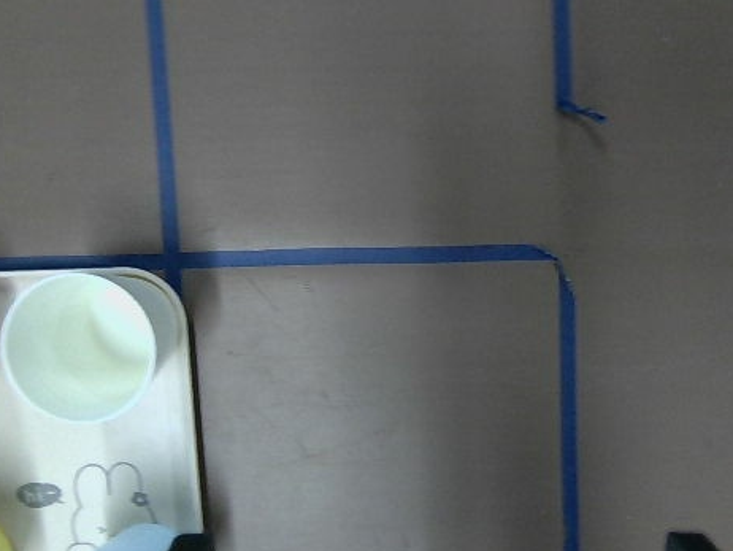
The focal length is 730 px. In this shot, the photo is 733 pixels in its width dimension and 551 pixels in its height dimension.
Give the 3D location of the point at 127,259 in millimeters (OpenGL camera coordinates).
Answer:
(-145, 10, -452)

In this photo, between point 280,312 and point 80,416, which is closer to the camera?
point 80,416

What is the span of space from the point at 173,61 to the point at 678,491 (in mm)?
406

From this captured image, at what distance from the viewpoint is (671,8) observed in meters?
0.426

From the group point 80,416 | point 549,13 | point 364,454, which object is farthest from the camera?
point 364,454

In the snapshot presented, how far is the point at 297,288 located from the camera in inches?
17.69

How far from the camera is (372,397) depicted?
454 mm

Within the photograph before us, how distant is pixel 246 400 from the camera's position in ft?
1.499

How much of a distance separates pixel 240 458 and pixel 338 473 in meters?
0.062

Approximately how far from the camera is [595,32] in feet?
1.407

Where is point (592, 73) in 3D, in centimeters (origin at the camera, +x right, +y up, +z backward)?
(13.4, 12.0, -43.1)

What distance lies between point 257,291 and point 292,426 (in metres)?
0.087

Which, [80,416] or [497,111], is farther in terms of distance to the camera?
[497,111]

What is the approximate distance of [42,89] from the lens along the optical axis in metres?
0.443

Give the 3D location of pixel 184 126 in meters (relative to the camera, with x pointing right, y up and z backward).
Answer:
(-0.108, 0.089, -0.442)

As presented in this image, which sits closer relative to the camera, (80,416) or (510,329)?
(80,416)

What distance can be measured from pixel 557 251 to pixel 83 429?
31.3 cm

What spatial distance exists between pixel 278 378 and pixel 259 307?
0.150ft

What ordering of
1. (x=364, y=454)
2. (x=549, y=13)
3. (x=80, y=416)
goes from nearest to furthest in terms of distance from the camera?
(x=80, y=416)
(x=549, y=13)
(x=364, y=454)

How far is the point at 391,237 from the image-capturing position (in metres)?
0.445

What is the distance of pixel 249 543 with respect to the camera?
0.465 m

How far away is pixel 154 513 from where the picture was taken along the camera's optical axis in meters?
0.465

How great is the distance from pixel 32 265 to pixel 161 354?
0.111m
